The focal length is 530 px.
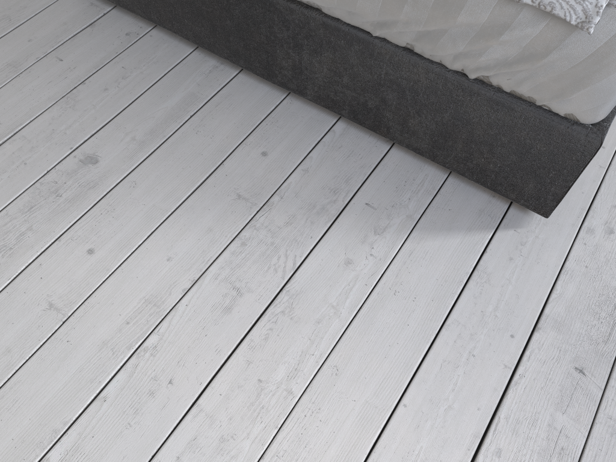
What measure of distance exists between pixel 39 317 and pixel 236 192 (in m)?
0.54

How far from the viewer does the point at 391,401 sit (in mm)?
1097

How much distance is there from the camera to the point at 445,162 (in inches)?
53.7

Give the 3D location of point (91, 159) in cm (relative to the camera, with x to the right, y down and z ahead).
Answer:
(-57, -19, 142)

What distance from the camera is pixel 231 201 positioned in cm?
136

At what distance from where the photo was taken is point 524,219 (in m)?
1.35

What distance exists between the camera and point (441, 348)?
45.7 inches

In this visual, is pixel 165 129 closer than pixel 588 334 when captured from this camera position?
No

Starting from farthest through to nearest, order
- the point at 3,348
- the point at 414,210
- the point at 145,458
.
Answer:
the point at 414,210 > the point at 3,348 > the point at 145,458

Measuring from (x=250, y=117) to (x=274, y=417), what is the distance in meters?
0.83

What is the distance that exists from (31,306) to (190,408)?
43 cm

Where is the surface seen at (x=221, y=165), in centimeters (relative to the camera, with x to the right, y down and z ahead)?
(-23, -17, 142)

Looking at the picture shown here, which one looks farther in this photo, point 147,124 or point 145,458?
point 147,124

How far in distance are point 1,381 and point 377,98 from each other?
1058 mm

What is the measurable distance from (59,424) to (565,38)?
122 cm

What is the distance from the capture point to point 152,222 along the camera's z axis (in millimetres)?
1315

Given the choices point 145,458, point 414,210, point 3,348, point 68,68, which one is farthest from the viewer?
point 68,68

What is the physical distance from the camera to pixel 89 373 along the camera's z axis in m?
1.11

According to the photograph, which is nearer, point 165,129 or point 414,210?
point 414,210

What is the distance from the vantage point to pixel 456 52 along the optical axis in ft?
3.62

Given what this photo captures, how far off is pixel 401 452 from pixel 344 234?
508 mm

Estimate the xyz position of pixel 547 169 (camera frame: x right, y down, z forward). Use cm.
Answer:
(54, -13, 119)

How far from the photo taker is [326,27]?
1.27m
